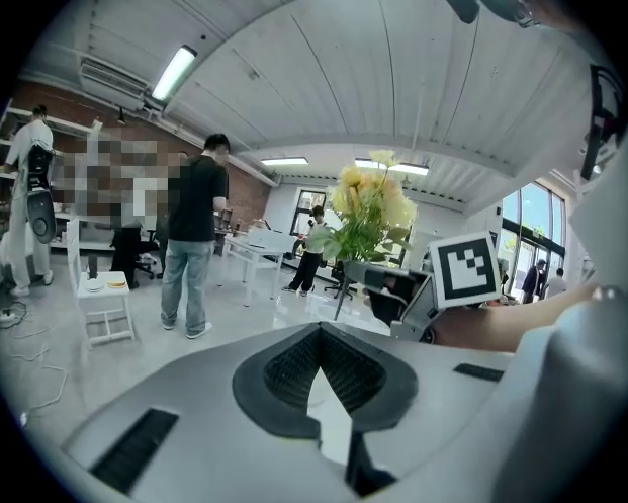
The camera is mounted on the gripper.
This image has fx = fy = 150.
Input: Of the two, the point at (279, 323) and the point at (273, 290), which one is farther back?
Output: the point at (273, 290)
Input: Identify whichever of the point at (349, 162) and the point at (316, 197) lies farther from the camera.
Output: the point at (316, 197)
Input: distance from camera to the point at (218, 127)?
Output: about 2.06 meters
Input: I'd like the distance from the camera to the point at (312, 163).
Output: about 3.33 meters
Input: what's the real distance the point at (316, 197) to the point at (391, 130)
Output: about 2.89 meters
Input: What's the z-distance of the point at (391, 130) from the camera?
Output: about 1.64 meters
